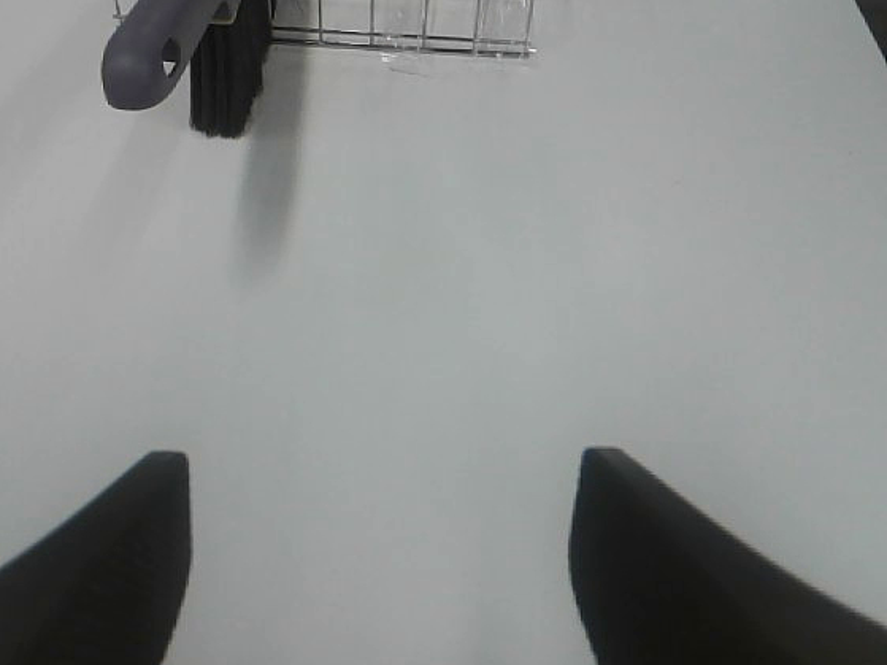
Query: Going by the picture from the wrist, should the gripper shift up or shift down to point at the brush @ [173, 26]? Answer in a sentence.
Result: Shift up, then it points at the brush @ [173, 26].
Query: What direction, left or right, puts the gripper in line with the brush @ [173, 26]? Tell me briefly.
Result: Left, no doubt.
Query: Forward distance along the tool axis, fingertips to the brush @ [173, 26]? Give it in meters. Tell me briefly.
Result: Around 0.272 m forward.
